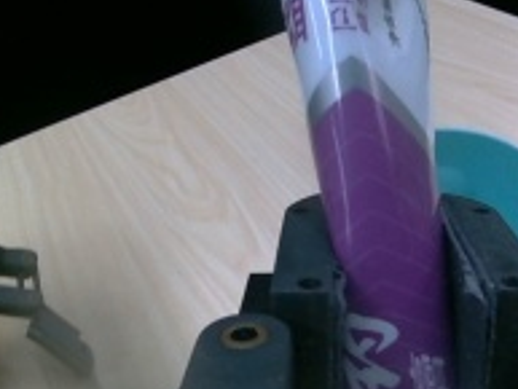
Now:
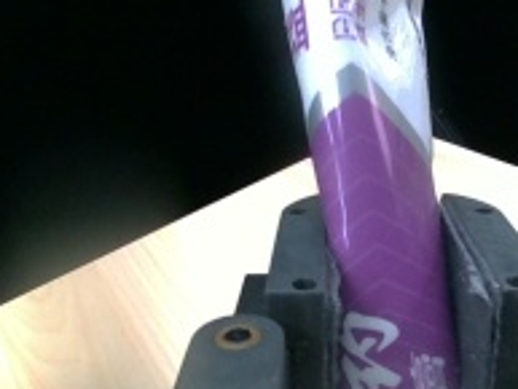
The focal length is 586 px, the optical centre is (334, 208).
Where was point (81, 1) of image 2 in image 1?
out of view
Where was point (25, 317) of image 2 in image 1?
[117, 116]
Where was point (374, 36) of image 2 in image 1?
moved
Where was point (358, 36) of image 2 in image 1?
moved
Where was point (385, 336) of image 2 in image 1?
moved
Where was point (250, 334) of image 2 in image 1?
on the gripper
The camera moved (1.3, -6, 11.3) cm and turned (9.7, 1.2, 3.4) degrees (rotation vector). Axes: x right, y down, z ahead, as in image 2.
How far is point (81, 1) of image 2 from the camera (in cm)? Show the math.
In image 1: out of view, so can't triangulate
Estimated depth ≈ 70.0 cm
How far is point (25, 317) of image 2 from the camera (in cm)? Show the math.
In image 1: (117, 116)
Lens distortion: small
Without the rotation = (117, 116) rotated by (-9.7, -1.2, -3.4) degrees = (103, 229)
Disparity in y = 229 - 317 = -88 px
Pixels from centre = 229 - 208 = 21 px
Depth = (focal length × move down - pixels from centre × move ahead) / disparity = (586 × (-6) - 21 × 11.3) / (-88) = (-3516 - 237.3) / (-88) = -3753.3 / (-88) = 42.7 cm
